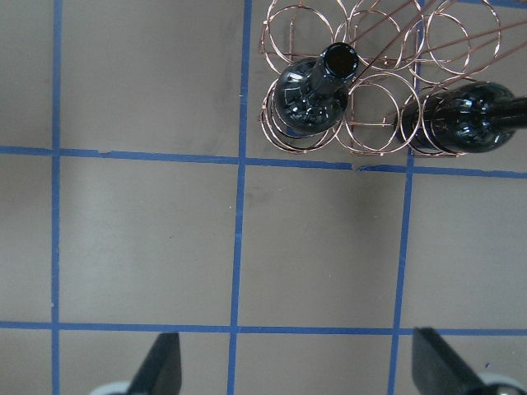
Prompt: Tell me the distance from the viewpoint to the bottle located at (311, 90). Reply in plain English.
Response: Approximately 13.0 in.

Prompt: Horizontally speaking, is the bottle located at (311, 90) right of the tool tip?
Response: Yes

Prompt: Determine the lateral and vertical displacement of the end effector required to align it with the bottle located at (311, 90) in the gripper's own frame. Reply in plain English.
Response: Move 1.1 in right and 5.3 in up.

